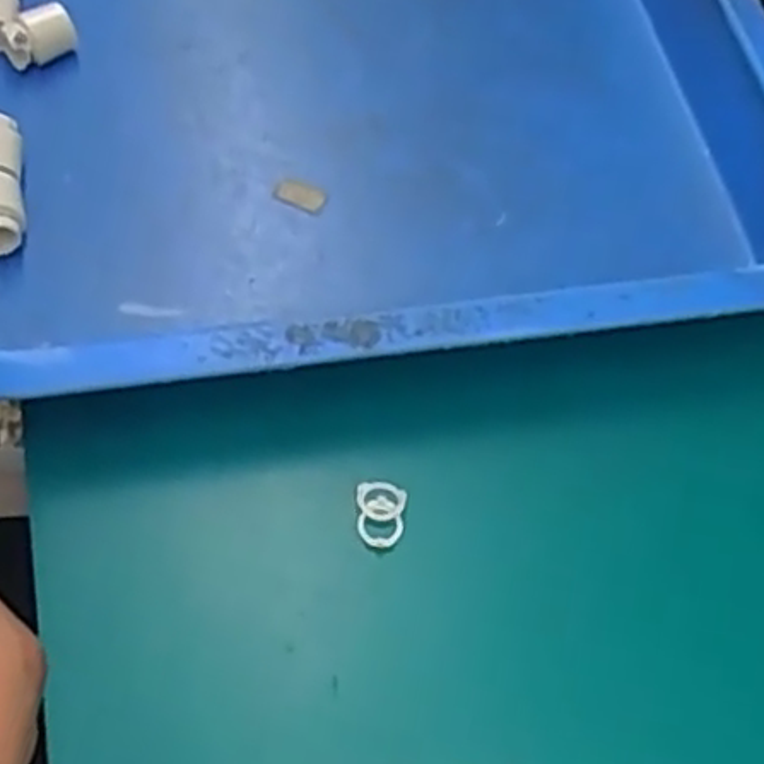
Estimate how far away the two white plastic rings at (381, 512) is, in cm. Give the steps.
Edges: (380, 480), (380, 552)
Actual size ~ 2.4 cm
Apparent size = 552 - 480 = 72 px
Focal length ~ 1110 px
Distance from the camera = focal length * actual size / apparent size = 1110 * 2.4 / 72 = 37.0 cm
